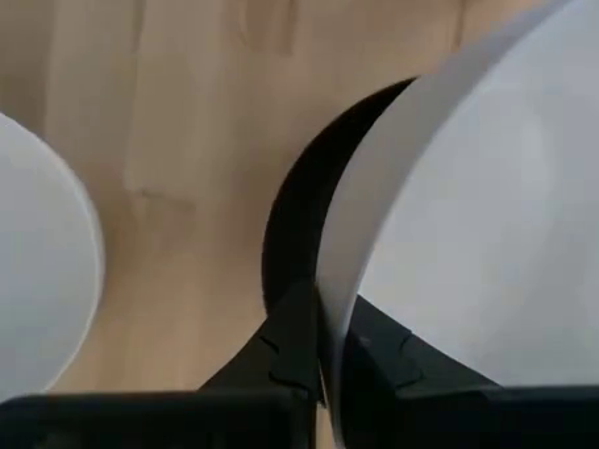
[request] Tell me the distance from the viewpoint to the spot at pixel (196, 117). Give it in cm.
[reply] 24.6 cm
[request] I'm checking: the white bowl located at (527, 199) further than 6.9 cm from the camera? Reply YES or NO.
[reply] YES
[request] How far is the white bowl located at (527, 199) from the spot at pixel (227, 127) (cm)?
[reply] 16.9 cm
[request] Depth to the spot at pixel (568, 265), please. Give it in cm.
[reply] 14.5 cm
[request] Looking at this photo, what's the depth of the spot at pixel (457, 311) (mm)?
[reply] 138 mm
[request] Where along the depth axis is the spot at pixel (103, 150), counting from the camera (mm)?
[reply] 240 mm
